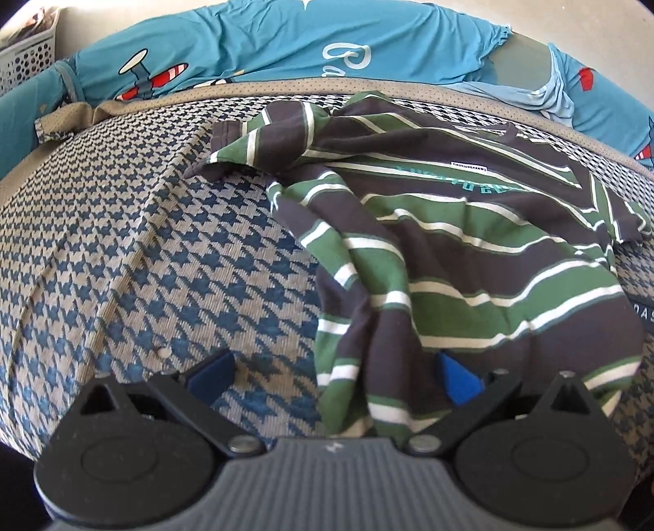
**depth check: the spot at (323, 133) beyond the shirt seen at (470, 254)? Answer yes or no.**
yes

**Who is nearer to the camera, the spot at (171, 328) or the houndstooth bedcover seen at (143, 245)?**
the spot at (171, 328)

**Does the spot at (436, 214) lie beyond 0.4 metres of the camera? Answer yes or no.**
no

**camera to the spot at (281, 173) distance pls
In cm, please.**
24.5 centimetres

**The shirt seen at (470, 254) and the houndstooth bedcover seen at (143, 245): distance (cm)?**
23.7 centimetres

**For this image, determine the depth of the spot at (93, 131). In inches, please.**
14.8 inches

